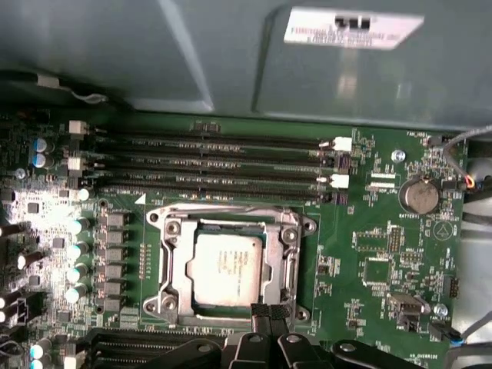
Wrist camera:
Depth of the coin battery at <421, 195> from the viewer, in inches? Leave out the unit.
7.1

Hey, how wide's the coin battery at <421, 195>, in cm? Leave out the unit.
2.4

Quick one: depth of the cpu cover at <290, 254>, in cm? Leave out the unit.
18.2

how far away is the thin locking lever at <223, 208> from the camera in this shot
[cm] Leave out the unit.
18.4

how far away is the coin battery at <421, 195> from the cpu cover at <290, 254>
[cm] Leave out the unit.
8.6

